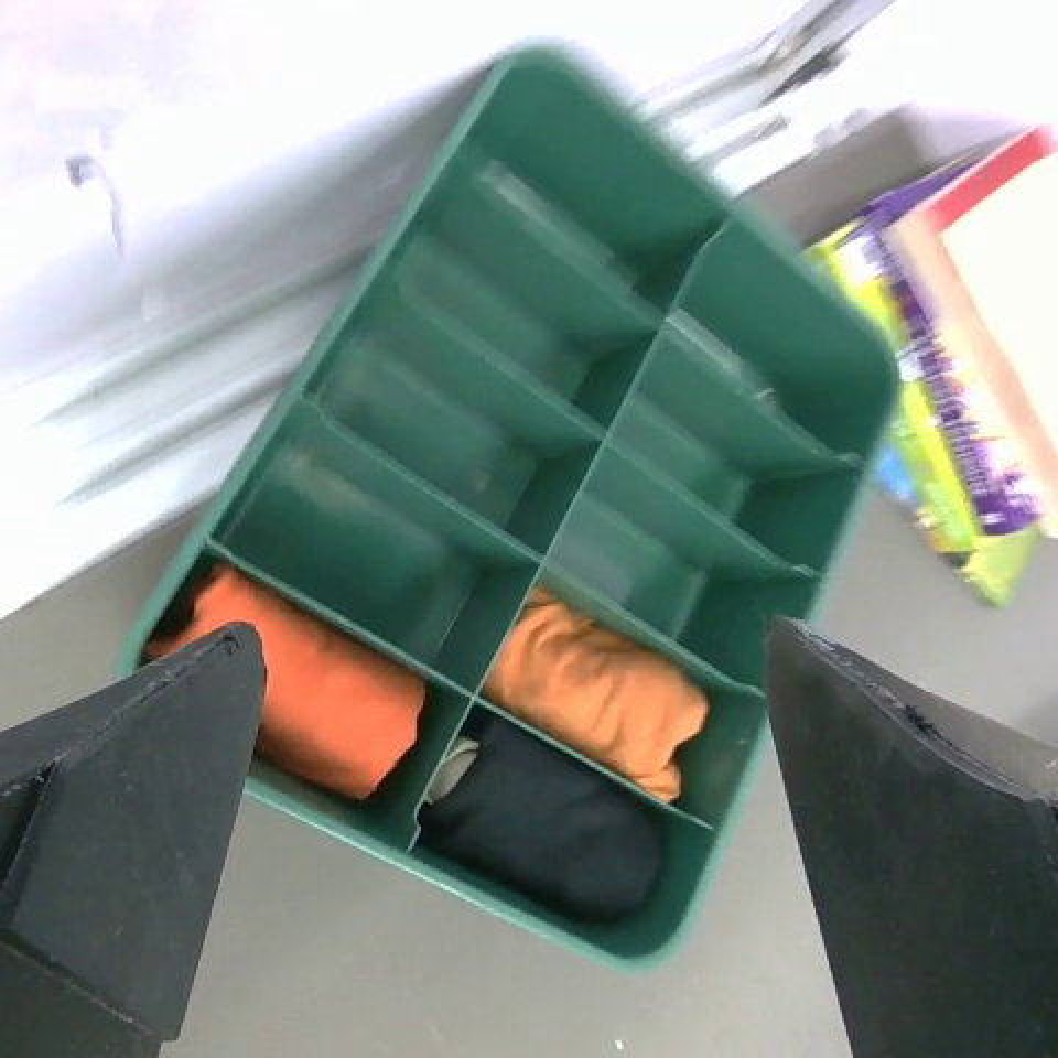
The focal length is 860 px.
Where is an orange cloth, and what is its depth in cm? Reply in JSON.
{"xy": [574, 677], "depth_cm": 35.9}
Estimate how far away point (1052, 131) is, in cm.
49.4
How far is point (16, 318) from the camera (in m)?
0.307
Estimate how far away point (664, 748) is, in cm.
35.6
